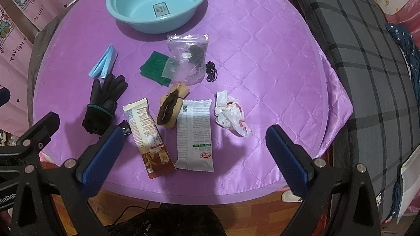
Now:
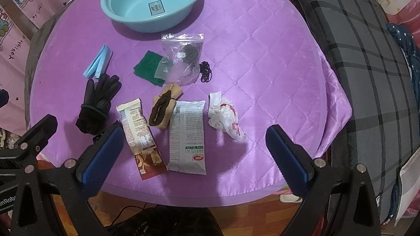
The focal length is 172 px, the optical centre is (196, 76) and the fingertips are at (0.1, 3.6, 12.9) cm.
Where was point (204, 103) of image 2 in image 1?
[211, 102]
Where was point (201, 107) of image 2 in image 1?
[208, 106]
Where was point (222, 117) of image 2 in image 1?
[229, 115]
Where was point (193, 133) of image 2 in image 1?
[200, 131]
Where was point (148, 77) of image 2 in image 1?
[155, 77]
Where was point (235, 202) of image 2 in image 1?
[242, 199]
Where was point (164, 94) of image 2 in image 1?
[171, 93]
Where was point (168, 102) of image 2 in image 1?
[175, 101]
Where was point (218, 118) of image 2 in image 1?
[225, 116]
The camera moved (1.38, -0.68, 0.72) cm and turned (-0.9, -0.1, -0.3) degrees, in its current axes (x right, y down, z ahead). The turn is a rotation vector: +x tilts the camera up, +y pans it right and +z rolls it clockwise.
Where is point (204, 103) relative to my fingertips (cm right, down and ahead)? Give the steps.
Match in image 1: (211, 102)
Lens distortion: small
With the camera's turn undone = (211, 102) rotated by (0.9, 0.1, 0.3) degrees = (211, 99)
Shift in x = 211 - 204 = 7 px, too small to triangulate
Depth by eye ≈ 33.6 cm
Right of the camera = (x - centre x) × depth / focal length = (204 - 196) × 33.6 / 172 = 1.6 cm
Down from the camera = (y - centre y) × depth / focal length = (103 - 76) × 33.6 / 172 = 5.3 cm
From the fingertips = (right, down, depth) - fingertips = (1.6, 5.3, 33.6) - (0.1, 3.6, 12.9) = (1.5, 1.7, 20.7) cm
Between the fingers? no
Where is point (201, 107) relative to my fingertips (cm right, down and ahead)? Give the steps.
Match in image 1: (208, 106)
Lens distortion: small
With the camera's turn undone = (208, 106) rotated by (0.9, 0.1, 0.3) degrees = (208, 103)
Shift in x = 208 - 201 = 7 px, too small to triangulate
Depth by eye ≈ 32.7 cm
Right of the camera = (x - centre x) × depth / focal length = (201 - 196) × 32.7 / 172 = 1.0 cm
Down from the camera = (y - centre y) × depth / focal length = (107 - 76) × 32.7 / 172 = 5.9 cm
From the fingertips = (right, down, depth) - fingertips = (1.0, 5.9, 32.7) - (0.1, 3.6, 12.9) = (0.9, 2.3, 19.8) cm
Between the fingers? no
